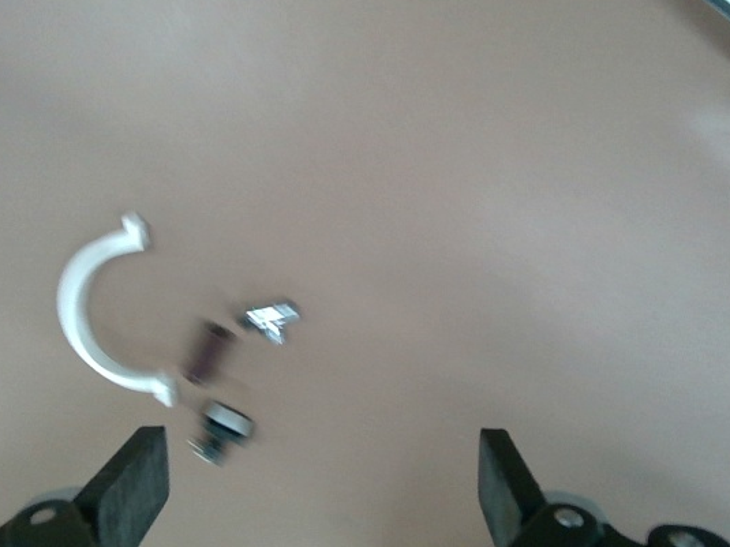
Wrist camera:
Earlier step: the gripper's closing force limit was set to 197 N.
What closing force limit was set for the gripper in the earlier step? The closing force limit was set to 197 N.
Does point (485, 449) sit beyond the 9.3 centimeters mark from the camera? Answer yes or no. yes
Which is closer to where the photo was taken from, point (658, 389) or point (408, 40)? point (408, 40)
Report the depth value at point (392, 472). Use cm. 62.1 centimeters
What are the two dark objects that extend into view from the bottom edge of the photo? They are the fingers of a gripper.
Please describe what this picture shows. The picture shows a white curved part and three small objects, one shiny and two dark, on a plain beige surface, with two dark gripper fingers at the bottom edge.
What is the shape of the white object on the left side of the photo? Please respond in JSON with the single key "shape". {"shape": "C-shaped arc"}
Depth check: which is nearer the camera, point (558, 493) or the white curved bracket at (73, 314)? the white curved bracket at (73, 314)
